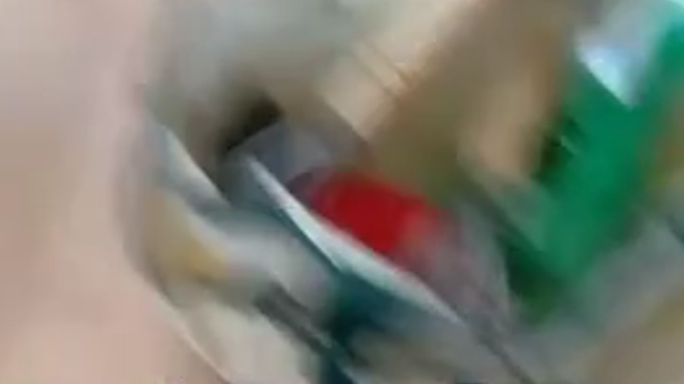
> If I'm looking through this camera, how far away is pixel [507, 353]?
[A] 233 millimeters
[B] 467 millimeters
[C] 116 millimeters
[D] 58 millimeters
A
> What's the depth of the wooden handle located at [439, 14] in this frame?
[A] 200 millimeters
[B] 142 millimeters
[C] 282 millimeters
C
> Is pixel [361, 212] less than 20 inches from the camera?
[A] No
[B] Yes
B
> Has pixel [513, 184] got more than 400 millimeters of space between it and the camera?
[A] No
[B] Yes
A
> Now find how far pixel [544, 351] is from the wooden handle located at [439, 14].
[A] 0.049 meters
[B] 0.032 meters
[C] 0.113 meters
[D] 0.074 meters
C
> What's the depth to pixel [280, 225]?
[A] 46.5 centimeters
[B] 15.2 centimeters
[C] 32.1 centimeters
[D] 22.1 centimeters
D
